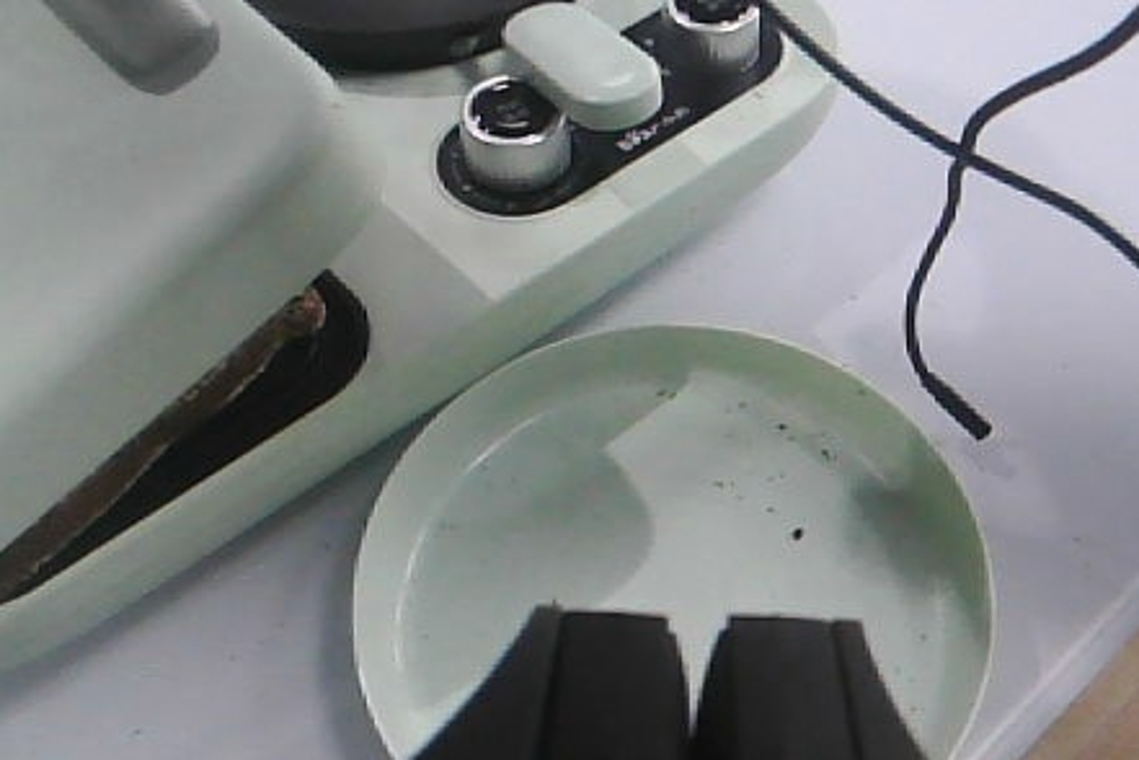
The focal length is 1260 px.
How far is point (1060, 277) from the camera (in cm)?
46.5
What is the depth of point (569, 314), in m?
0.411
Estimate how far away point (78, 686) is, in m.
0.362
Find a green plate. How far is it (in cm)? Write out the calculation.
Location: (693, 476)
Opposite edges: (366, 540), (983, 549)
Span in the image = sqrt((983 - 366)^2 + (549 - 540)^2) = 617 px
Real span ≈ 18.2 cm
Depth = focal length * real span / span in the image = 1260 * 18.2 / 617 = 37.2 cm
